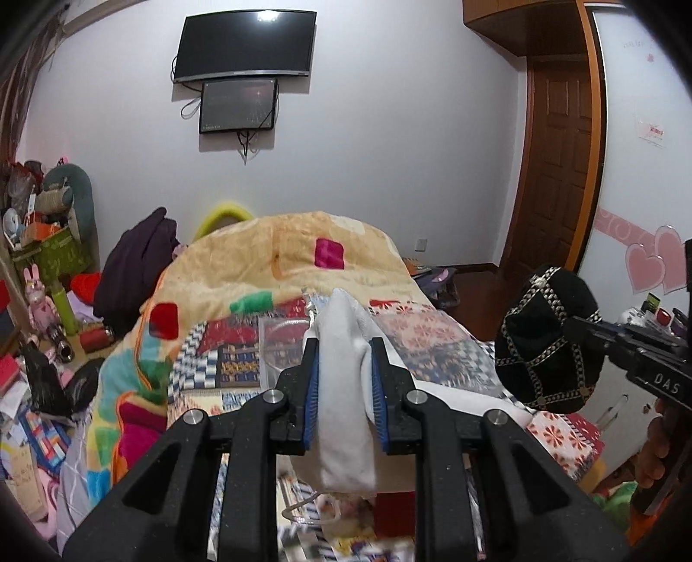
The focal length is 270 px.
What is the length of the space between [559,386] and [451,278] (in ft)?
4.88

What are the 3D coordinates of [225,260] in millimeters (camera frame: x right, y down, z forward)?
(-317, -48, 652)

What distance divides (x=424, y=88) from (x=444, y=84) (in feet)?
0.60

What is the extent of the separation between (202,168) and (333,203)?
0.79m

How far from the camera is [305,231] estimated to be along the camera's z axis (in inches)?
28.64

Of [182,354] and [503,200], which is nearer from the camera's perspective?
[182,354]

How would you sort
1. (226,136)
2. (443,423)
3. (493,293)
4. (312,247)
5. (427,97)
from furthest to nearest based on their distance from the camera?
(493,293) → (427,97) → (226,136) → (312,247) → (443,423)

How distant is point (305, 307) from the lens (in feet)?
1.60

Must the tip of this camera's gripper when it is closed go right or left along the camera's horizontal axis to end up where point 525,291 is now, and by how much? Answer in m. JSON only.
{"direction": "right", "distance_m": 0.137}

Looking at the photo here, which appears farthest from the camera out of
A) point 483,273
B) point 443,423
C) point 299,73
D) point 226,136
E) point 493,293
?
point 483,273

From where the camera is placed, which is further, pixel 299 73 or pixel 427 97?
pixel 427 97

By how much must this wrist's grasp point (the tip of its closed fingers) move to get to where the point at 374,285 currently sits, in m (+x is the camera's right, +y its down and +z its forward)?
(0.073, -0.017, 0.557)

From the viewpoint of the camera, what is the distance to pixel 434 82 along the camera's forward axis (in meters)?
1.31

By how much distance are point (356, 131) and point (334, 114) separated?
158mm

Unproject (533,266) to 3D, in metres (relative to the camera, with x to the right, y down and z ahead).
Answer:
(1.492, -0.100, 1.742)

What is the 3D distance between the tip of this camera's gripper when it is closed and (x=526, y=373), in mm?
147

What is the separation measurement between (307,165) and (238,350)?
126.2 centimetres

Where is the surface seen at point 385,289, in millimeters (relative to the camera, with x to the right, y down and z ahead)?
(102, 27, 688)

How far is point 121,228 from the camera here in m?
1.14

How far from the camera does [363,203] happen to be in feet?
5.21

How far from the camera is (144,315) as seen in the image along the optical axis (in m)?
0.49

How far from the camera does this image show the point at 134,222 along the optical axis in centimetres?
116.4

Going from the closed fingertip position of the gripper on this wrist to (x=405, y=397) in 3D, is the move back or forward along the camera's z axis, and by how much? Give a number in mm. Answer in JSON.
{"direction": "back", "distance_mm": 53}

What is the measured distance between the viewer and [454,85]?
53.04 inches

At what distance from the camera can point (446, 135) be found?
1.52m

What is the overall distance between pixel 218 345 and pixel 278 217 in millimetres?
492
